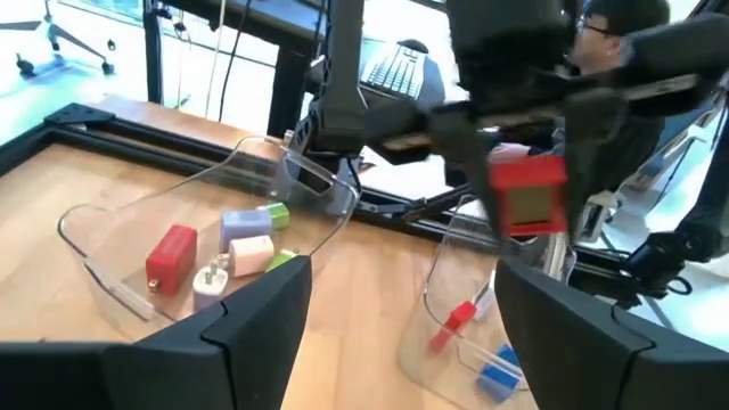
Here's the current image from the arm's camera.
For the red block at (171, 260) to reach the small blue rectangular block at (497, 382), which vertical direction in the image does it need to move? down
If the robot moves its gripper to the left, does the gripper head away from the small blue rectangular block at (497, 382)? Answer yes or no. Yes
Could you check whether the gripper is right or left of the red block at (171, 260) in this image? right
